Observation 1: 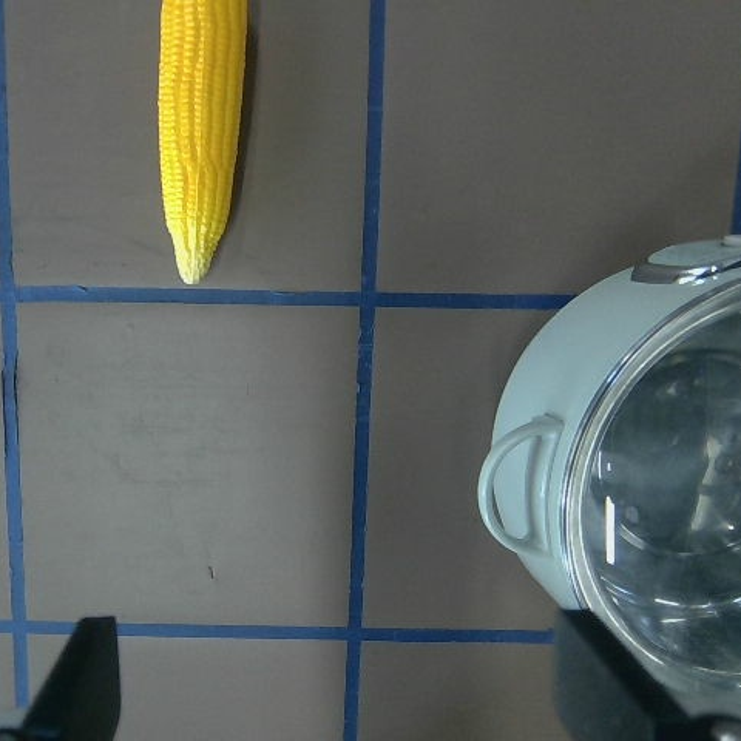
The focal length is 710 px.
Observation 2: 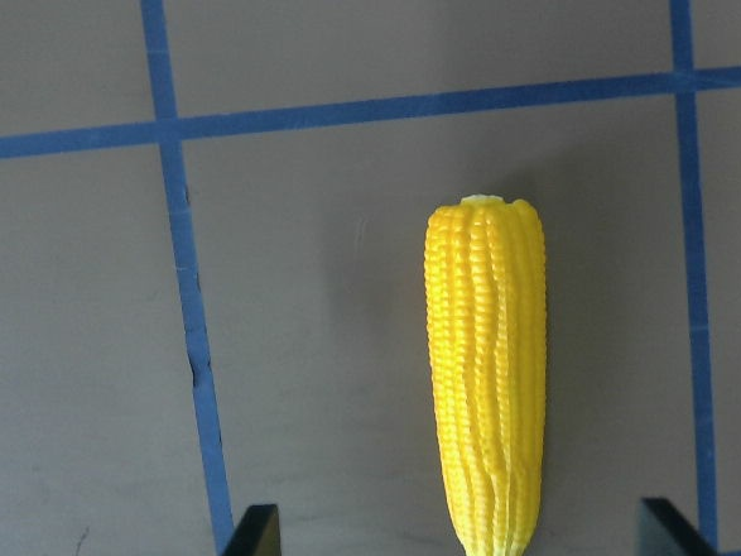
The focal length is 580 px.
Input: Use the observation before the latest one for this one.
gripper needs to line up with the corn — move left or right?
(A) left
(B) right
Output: A
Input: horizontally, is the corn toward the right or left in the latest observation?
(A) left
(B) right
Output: B
